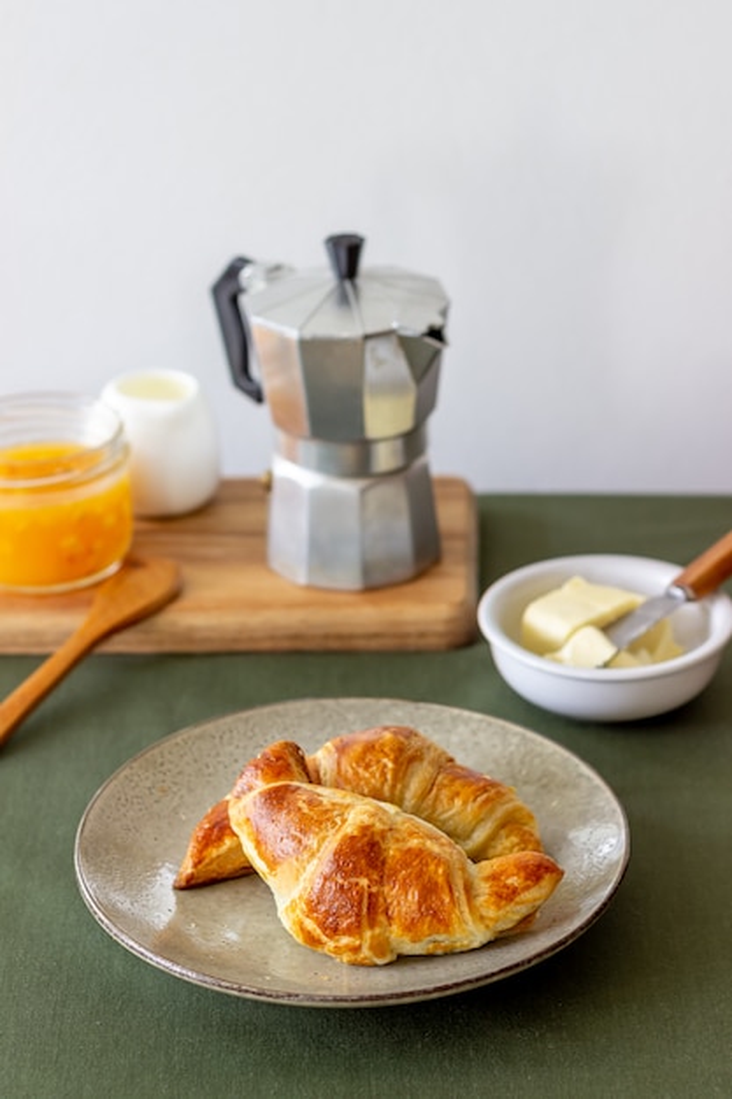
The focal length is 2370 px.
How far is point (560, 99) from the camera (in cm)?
135.1
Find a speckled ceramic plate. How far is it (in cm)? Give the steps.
Position in the image: (244, 905)
Edges: (76, 868), (624, 841)
Apparent size = √((624 − 76)² + (868 − 841)²) = 549 px
True size ≈ 21.2 cm
Distance = focal length × true size / apparent size = 2370 × 21.2 / 549 = 91.5 cm
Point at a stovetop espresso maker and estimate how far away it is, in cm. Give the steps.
Position in the image: (343, 409)
Edges: (329, 237), (367, 585)
Apparent size = √((367 − 329)² + (585 − 237)²) = 350 px
True size ≈ 16.9 cm
Distance = focal length × true size / apparent size = 2370 × 16.9 / 350 = 114.4 cm
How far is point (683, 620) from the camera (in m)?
1.088
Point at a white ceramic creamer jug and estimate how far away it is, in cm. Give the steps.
Position in the image: (167, 439)
Edges: (148, 371), (185, 513)
Apparent size = √((185 − 148)² + (513 − 371)²) = 147 px
True size ≈ 7.7 cm
Distance = focal length × true size / apparent size = 2370 × 7.7 / 147 = 124.1 cm
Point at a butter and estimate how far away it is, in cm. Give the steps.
Position in the image: (583, 627)
Edges: (523, 615), (683, 650)
Apparent size = √((683 − 523)² + (650 − 615)²) = 164 px
True size ≈ 7.3 cm
Distance = focal length × true size / apparent size = 2370 × 7.3 / 164 = 105.5 cm
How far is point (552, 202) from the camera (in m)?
1.385
